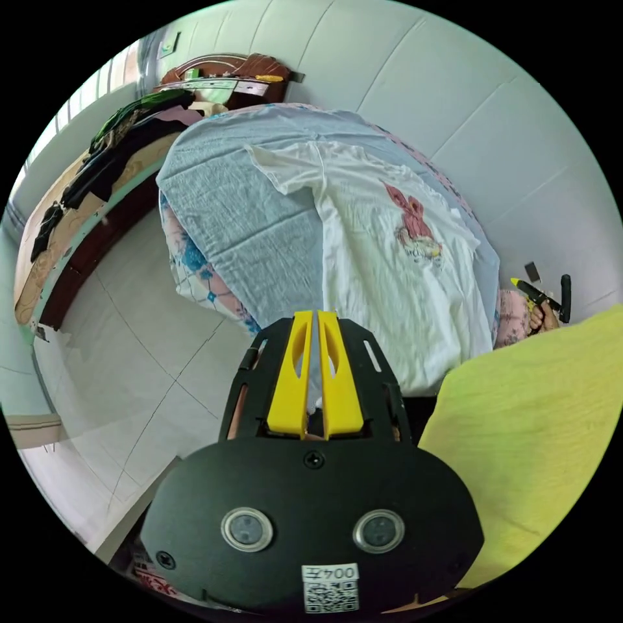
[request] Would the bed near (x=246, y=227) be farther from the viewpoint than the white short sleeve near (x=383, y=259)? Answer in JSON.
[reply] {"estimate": false}
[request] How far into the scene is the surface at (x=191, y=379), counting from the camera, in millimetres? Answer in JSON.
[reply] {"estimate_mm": 1110}
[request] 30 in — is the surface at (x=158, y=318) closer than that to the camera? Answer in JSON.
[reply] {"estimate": false}
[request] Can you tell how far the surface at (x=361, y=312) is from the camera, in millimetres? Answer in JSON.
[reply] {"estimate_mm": 358}
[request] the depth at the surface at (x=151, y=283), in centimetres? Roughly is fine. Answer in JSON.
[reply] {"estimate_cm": 113}
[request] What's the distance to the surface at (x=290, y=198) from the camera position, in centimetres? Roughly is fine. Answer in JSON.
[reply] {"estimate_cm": 39}
